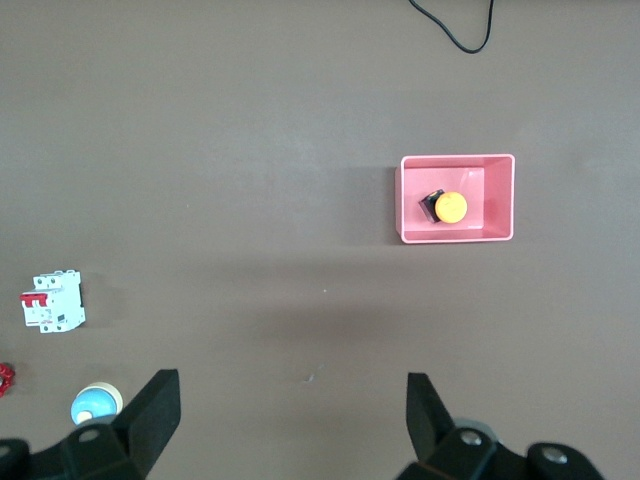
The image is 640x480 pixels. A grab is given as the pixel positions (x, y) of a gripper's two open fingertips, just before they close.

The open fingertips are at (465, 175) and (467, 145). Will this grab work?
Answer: Yes

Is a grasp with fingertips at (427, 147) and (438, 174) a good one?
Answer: Yes

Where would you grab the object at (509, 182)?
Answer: [[449, 149], [449, 170]]

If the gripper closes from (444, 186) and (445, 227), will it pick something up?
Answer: Yes

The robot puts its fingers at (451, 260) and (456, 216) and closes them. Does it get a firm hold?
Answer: No

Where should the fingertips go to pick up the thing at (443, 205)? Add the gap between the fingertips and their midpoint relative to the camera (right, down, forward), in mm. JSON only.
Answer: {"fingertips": [[442, 229], [445, 184]], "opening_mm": 59, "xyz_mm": [158, -45, 505]}

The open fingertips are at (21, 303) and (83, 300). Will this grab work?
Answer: Yes

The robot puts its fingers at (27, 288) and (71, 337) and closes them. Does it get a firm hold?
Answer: Yes

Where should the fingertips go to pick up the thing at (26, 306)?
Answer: [[50, 270], [59, 334]]

